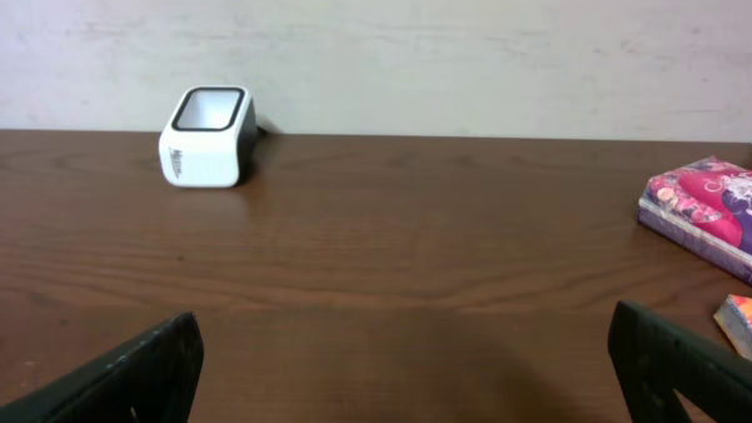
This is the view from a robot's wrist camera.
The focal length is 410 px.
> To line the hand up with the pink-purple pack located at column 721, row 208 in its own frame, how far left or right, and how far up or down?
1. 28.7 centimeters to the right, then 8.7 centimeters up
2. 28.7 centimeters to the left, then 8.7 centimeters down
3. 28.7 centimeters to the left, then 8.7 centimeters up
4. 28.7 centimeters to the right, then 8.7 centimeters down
4
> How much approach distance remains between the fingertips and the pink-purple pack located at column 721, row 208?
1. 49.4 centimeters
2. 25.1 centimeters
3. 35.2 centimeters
2
